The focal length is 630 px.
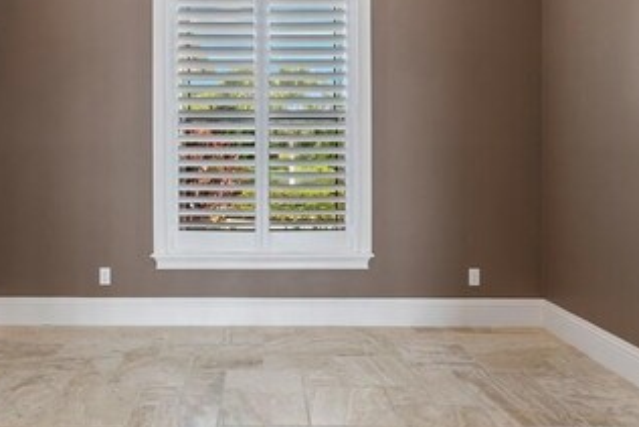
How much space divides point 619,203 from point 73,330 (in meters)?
3.54

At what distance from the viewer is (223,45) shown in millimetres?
4378

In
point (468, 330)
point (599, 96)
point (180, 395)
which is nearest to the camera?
point (180, 395)

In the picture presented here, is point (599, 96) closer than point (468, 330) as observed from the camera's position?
Yes

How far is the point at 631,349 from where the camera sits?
3643mm

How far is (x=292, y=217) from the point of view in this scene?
4.54 metres

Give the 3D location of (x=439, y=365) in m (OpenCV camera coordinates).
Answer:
(0.68, 0.87, 3.86)

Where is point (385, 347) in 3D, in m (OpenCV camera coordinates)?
(0.40, 0.84, 4.18)

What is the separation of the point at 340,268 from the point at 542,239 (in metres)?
1.46

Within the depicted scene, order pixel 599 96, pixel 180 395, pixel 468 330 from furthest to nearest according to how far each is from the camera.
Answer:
pixel 468 330 > pixel 599 96 > pixel 180 395

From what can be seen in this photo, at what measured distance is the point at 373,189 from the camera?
180 inches

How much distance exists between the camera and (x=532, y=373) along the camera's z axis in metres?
3.78

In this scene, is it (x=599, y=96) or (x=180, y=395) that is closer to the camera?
(x=180, y=395)

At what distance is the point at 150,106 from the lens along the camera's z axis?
4373mm

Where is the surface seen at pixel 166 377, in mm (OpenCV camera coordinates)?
(-851, 893, 3515)

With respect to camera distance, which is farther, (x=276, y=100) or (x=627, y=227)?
(x=276, y=100)

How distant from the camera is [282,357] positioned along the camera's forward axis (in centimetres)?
392

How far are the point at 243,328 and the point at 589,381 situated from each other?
2.16m

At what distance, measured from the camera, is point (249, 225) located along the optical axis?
452 centimetres

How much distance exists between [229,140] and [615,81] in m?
2.44

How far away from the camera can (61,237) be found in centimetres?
440

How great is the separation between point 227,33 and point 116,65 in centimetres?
82

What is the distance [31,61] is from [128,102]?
75 cm
